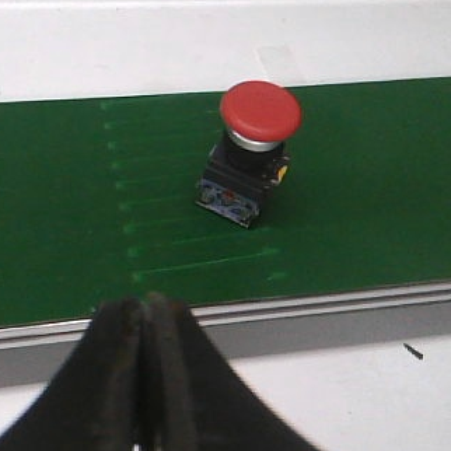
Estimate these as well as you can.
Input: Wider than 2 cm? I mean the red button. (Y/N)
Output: Y
